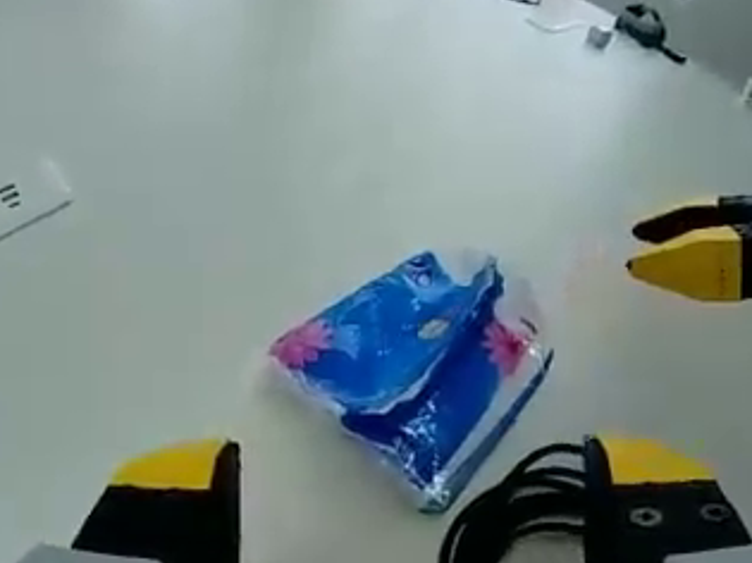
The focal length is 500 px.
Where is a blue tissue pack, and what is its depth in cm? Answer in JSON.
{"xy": [428, 359], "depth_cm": 23.5}
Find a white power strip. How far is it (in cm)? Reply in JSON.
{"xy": [25, 194], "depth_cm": 26.1}
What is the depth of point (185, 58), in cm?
44.6
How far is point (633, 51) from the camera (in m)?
1.087
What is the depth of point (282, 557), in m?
0.168
